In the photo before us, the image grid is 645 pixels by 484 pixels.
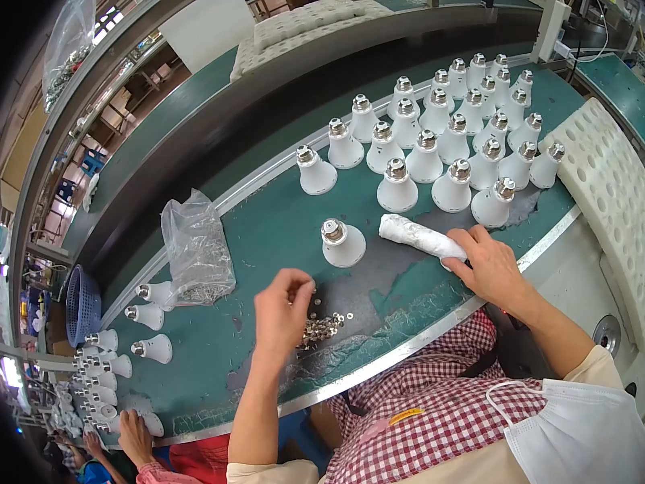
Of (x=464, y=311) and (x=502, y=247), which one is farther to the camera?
(x=464, y=311)

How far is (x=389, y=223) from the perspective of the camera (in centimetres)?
32.7

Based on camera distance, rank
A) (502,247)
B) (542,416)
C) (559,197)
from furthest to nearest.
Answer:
(559,197) → (502,247) → (542,416)

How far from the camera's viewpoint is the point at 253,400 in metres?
0.242

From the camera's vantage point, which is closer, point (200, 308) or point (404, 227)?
point (404, 227)

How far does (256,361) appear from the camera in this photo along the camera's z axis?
0.259 m

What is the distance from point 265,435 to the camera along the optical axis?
23.5 centimetres

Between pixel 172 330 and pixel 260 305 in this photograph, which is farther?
pixel 172 330

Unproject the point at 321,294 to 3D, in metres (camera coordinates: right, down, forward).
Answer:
(-0.002, 0.077, 0.363)

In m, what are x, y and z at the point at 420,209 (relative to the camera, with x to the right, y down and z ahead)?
(0.148, -0.050, 0.355)

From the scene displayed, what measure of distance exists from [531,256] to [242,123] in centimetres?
69.0

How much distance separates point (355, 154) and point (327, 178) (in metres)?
0.068

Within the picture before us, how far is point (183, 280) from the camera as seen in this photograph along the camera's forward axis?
0.414 metres

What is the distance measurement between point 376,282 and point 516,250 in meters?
0.227

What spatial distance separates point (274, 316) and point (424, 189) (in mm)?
289

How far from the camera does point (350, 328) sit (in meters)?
0.334

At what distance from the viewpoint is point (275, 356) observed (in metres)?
0.253

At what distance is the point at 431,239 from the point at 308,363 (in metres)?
0.251

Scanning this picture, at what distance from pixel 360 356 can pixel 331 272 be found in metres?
0.131

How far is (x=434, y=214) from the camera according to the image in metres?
0.345

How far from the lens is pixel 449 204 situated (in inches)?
13.04

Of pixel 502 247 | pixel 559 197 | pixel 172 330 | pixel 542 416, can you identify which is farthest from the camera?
pixel 172 330

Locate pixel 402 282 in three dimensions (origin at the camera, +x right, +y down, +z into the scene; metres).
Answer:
(0.111, 0.057, 0.331)
